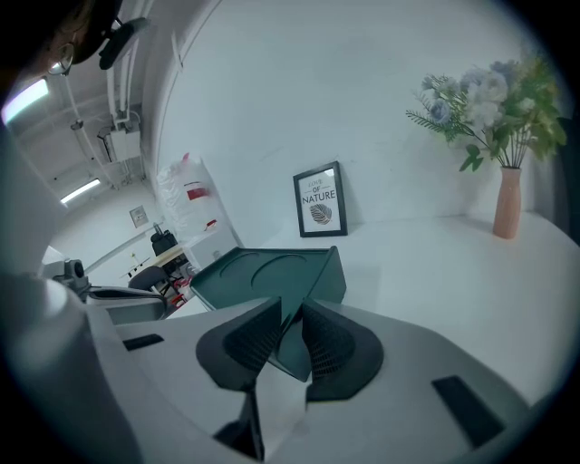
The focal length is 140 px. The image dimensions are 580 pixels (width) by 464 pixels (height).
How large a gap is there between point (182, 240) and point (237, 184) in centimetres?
53.1

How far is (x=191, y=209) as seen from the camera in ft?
2.308

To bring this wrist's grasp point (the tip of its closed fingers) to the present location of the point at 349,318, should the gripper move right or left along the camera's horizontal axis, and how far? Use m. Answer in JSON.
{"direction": "right", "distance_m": 0.042}

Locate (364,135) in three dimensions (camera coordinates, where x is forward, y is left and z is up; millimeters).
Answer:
(275, -186, 238)

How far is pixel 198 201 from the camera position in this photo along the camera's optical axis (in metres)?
0.719

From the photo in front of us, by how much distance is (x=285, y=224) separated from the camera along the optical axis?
56.2 centimetres

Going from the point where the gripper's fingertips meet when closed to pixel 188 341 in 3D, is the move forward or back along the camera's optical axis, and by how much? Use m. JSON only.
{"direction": "back", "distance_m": 0.067}

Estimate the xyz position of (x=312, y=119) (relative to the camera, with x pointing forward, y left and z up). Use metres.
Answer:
(0.323, -0.063, 0.318)

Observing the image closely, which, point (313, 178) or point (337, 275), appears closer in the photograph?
point (337, 275)

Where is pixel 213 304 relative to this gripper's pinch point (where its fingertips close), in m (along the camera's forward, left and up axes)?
(0.045, 0.092, -0.043)

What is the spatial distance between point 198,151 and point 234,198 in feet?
1.516

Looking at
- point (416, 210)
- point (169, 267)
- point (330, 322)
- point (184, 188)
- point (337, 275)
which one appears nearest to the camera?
point (330, 322)

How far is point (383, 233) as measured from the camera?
294mm

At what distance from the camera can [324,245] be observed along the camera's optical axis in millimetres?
353

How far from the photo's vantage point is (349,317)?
0.069 meters

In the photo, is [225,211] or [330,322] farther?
[225,211]

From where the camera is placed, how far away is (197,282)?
227mm

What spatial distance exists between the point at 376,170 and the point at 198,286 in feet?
1.545

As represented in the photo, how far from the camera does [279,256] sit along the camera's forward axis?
22.7 cm

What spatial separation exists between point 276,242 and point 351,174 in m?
0.325

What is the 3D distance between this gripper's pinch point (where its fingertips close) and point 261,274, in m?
0.094

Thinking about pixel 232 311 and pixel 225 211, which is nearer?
pixel 232 311

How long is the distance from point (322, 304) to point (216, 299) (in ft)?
0.478

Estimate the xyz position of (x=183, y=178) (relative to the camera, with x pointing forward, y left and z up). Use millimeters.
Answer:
(656, 626, 311)

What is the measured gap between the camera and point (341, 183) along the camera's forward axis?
34.3 centimetres

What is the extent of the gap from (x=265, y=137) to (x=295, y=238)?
1.239 ft

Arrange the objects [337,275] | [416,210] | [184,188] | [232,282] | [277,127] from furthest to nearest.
[184,188]
[277,127]
[416,210]
[232,282]
[337,275]
